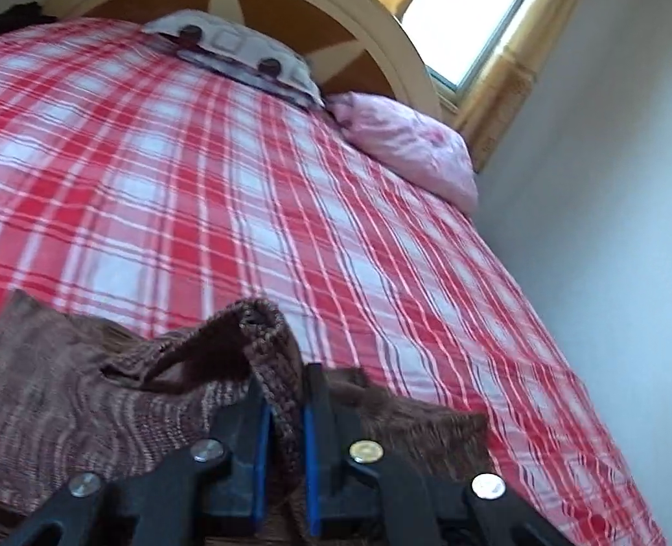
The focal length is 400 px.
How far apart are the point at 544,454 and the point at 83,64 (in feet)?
3.451

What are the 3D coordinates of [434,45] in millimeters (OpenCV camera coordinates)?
(470, -1012, 1538)

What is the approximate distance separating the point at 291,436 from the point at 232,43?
1.237 meters

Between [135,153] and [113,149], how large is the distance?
30mm

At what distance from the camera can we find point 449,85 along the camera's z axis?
1616 mm

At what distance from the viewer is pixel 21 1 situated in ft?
3.085

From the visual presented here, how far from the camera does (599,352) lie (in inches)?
53.47

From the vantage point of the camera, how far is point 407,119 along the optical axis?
46.42 inches

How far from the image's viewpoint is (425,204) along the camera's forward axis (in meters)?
1.008

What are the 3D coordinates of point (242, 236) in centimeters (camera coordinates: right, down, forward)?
(-10.6, -4.2, 44.3)

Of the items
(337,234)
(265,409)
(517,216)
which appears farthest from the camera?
(517,216)

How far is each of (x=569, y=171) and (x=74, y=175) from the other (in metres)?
2.106

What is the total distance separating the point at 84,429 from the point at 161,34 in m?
1.247

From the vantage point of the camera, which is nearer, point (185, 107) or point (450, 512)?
point (450, 512)

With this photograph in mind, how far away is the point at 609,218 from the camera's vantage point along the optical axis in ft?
4.881

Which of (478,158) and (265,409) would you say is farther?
(478,158)

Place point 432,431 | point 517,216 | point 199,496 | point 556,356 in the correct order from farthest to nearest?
point 517,216, point 556,356, point 432,431, point 199,496

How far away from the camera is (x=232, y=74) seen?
1.020 meters

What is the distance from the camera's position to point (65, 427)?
0.135 metres

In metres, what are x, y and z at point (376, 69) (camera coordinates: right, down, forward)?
(0.182, -0.821, 1.458)

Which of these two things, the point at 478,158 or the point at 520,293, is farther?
the point at 478,158

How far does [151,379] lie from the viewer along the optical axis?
16.4cm

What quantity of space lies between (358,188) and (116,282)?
588 millimetres
